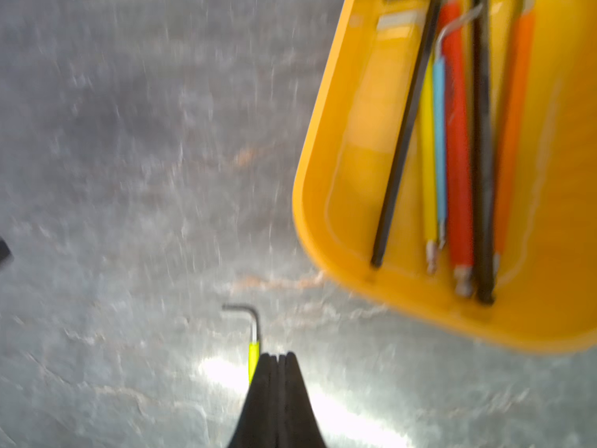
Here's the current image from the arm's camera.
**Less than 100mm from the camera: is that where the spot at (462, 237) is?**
No.

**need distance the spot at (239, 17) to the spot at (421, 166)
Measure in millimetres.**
201mm.

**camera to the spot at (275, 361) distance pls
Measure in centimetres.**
8.7cm.

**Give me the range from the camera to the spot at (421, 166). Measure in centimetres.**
20.5cm.

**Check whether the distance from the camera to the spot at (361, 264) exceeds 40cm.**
No.

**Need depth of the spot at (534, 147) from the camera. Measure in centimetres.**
20.0cm.

